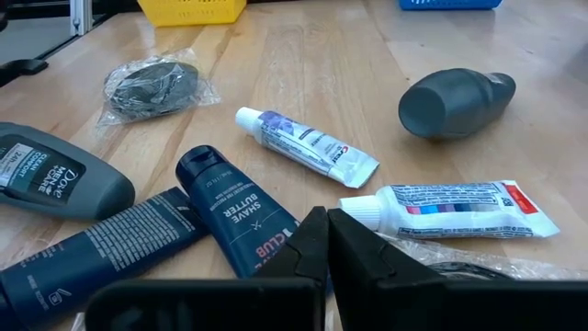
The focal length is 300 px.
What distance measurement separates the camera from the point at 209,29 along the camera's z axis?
0.42 meters

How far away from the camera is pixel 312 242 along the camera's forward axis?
0.08 metres

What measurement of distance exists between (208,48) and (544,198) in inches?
14.05

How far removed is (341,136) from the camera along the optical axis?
0.22 m

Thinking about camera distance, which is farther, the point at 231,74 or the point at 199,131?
the point at 231,74

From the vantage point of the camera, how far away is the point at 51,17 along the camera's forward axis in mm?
521

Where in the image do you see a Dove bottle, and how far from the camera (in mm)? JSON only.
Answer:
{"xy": [55, 179], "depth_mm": 162}

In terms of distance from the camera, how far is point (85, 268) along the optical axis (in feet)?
0.43

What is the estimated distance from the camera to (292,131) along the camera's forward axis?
195mm

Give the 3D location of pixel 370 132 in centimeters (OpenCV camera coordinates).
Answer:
(5.6, -2.6, 21.9)

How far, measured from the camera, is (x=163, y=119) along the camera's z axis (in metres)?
0.25

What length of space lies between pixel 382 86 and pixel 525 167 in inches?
5.08

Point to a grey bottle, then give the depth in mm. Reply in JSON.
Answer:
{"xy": [456, 101], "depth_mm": 174}

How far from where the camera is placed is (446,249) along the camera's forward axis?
14.3 centimetres

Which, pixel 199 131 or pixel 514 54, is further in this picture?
pixel 514 54

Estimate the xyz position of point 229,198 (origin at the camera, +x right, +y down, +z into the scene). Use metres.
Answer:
(-0.033, 0.015, 0.150)

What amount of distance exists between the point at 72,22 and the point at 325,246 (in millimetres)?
553

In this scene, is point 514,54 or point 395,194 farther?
point 514,54

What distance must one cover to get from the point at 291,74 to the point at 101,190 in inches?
7.85
